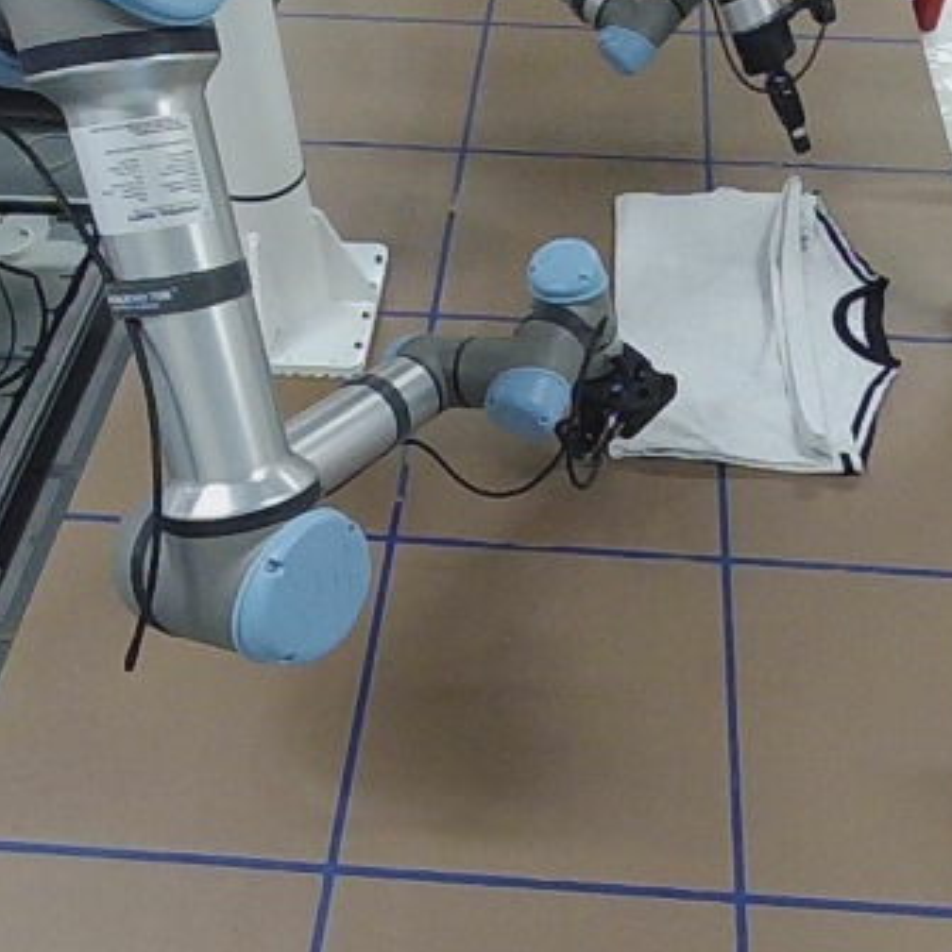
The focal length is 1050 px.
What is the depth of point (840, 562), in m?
1.240
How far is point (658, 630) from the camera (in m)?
1.186
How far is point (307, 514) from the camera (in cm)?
73.2
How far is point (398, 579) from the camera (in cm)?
122.2
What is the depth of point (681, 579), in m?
1.223
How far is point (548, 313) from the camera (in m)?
1.041
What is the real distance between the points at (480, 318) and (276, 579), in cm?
86.1
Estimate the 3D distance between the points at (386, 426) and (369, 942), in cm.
49.1
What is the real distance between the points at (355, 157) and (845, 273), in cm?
80.4
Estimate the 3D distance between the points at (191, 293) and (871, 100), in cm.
154.9
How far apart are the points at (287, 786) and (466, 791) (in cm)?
18.4
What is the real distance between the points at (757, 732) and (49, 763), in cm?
74.4
